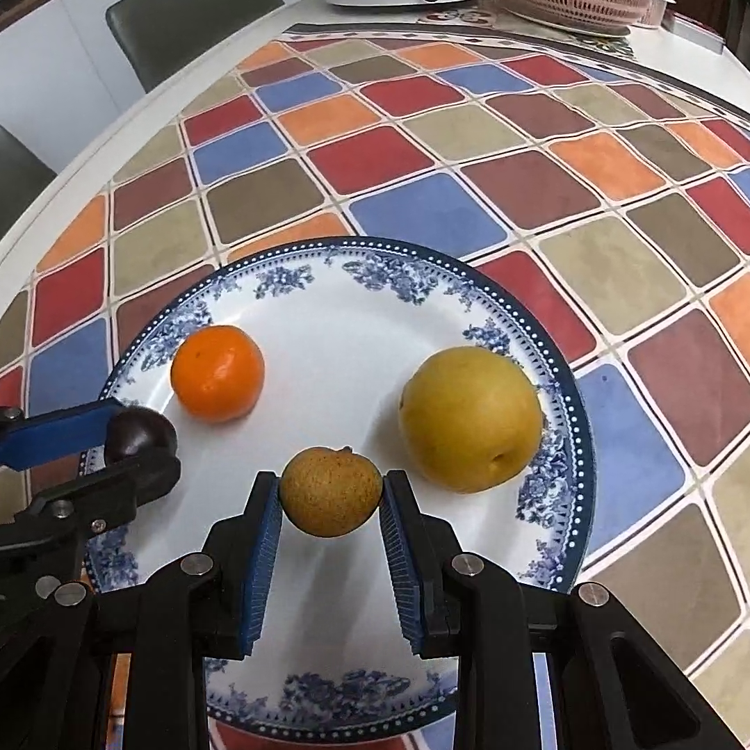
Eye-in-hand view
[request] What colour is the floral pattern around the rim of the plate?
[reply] Dark blue
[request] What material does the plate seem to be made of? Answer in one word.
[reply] Ceramic
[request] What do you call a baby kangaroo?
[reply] A joey
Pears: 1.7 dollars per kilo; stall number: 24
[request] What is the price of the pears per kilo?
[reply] 1.7 dollars
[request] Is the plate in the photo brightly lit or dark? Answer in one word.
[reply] Bright
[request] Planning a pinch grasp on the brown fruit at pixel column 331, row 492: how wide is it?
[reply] About 1.1 inches across.
